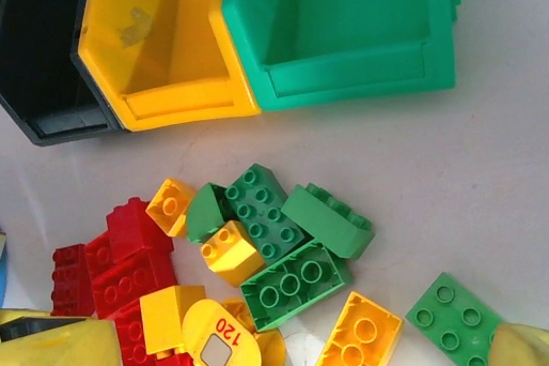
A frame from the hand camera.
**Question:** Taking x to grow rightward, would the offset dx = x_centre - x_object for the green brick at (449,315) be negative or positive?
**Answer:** negative

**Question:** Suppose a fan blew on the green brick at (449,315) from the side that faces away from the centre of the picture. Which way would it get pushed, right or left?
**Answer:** left

